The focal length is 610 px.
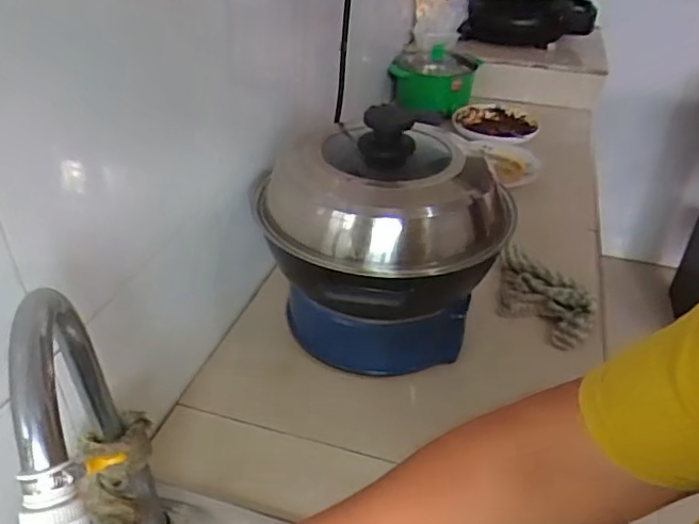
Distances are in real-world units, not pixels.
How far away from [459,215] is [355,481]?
12.59 inches

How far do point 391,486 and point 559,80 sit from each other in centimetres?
144.7

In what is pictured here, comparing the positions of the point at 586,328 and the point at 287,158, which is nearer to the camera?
the point at 287,158

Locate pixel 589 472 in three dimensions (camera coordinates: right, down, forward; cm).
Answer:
(14.0, 12.2, 35.2)

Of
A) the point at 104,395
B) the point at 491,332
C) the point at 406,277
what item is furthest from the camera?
the point at 491,332

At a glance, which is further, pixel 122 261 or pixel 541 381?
pixel 122 261

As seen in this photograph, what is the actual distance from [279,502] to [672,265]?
2165 mm

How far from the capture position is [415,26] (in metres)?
1.695

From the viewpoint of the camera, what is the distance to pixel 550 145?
1675mm

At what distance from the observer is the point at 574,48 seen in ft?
5.443

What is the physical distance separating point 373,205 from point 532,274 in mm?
393

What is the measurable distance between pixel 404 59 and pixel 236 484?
125.2 cm

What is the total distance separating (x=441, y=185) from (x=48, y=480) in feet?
1.613

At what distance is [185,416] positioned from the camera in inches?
28.92

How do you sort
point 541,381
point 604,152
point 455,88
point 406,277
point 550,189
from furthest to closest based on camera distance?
point 604,152, point 455,88, point 550,189, point 541,381, point 406,277

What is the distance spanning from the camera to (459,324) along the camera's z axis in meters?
0.805

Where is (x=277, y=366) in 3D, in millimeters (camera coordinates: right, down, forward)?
(-97, 142, 820)

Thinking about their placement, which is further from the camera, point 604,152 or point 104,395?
point 604,152

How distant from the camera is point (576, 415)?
14.37 inches

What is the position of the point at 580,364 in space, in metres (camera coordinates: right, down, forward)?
(0.320, 0.142, 0.839)

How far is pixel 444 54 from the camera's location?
5.310 feet

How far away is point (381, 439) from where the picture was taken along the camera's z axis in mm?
724

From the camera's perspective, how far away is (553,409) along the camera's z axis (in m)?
0.377
